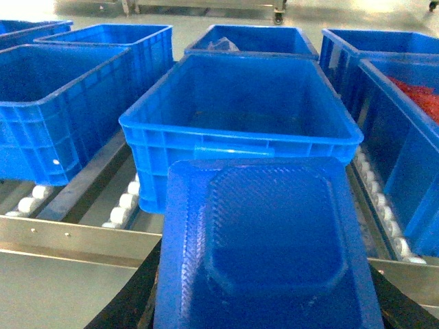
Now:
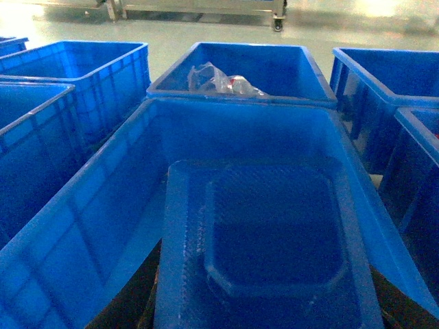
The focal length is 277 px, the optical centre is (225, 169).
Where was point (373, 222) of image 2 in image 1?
[329, 99]
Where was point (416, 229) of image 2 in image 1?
[369, 134]
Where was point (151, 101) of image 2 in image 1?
[189, 56]
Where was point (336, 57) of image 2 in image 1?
[324, 35]
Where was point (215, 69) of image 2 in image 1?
[230, 43]
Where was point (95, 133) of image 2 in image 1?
[139, 88]
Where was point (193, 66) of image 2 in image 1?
[211, 42]
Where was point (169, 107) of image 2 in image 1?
[201, 60]
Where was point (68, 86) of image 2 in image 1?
[126, 48]
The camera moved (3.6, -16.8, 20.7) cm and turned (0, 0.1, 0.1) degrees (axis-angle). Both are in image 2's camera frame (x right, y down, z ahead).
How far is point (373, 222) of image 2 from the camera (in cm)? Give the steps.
Match in image 1: (329, 99)
Lens distortion: small
With the camera's turn undone = (329, 99) rotated by (0, -0.1, -0.1) degrees = (328, 99)
Shift in y = 99 - 222 = -123 px
Pixels from centre = 99 - 169 = -70 px
Depth = (focal length · move down - pixels from centre · move ahead) / shift = (277 · (-16.8) - (-70) · 20.7) / (-123) = (-4653.6 - (-1449)) / (-123) = -3204.6 / (-123) = 26.1 cm
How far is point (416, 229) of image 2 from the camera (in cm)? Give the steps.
Match in image 1: (369, 134)
Lens distortion: small
With the camera's turn undone = (369, 134) rotated by (0, -0.1, -0.1) degrees = (368, 134)
Shift in y = 134 - 229 = -95 px
Pixels from centre = 134 - 169 = -35 px
Depth = (focal length · move down - pixels from centre · move ahead) / shift = (277 · (-16.8) - (-35) · 20.7) / (-95) = (-4653.6 - (-724.5)) / (-95) = -3929.1 / (-95) = 41.4 cm
